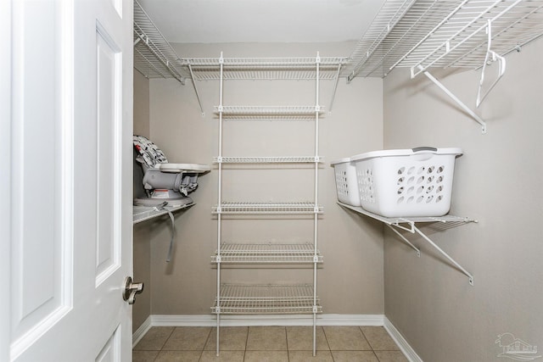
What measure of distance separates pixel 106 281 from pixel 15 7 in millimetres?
570

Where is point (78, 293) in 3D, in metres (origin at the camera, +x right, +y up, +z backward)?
(-0.38, -0.22, -0.53)

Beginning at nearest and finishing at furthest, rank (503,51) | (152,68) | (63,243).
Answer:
(63,243) → (503,51) → (152,68)

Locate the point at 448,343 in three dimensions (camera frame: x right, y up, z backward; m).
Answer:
(0.91, -0.84, -1.38)

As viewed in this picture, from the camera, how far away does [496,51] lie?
40.8 inches

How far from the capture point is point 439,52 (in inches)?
47.9

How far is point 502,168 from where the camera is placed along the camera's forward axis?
3.44 ft

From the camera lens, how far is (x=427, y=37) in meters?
1.00

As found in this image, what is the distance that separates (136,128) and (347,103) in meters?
1.62

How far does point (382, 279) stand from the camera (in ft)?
7.09

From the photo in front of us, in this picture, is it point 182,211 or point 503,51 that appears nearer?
point 503,51

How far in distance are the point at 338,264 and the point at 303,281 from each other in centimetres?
31

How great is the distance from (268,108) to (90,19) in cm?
153

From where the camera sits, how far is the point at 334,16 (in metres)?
1.79

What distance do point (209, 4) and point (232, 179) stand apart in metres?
1.18

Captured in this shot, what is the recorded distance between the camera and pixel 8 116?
368 millimetres

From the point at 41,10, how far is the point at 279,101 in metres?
1.80

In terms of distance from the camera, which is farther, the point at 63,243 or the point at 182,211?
the point at 182,211

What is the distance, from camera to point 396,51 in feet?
5.70

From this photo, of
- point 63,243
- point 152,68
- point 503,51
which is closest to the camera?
point 63,243

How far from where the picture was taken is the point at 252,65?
2.02 m

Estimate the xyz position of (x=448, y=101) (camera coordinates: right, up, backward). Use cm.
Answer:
(90, 41, -137)
